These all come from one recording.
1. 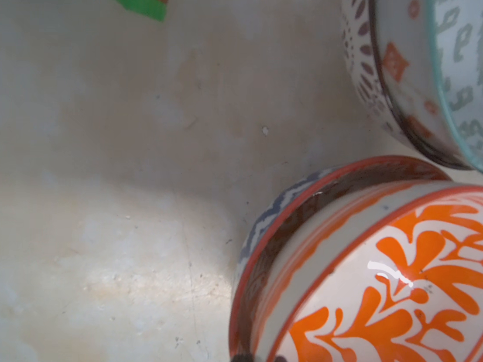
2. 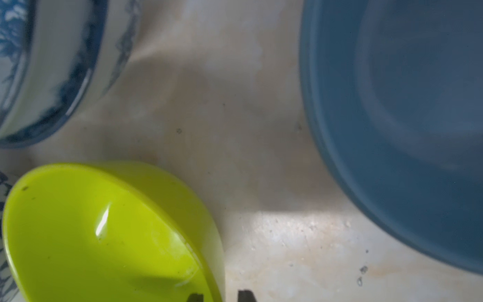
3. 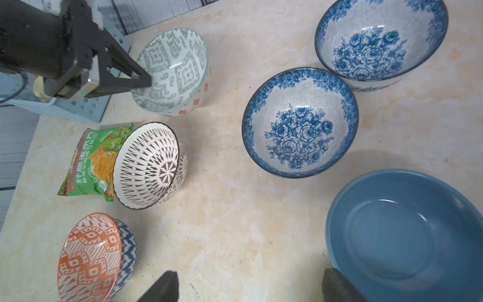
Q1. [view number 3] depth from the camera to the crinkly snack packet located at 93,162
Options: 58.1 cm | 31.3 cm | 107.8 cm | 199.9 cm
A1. 31.3 cm

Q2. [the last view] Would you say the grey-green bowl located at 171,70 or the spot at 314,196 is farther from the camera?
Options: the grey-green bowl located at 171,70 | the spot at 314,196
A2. the grey-green bowl located at 171,70

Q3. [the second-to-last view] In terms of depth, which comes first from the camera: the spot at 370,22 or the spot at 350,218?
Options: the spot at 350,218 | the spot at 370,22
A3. the spot at 370,22

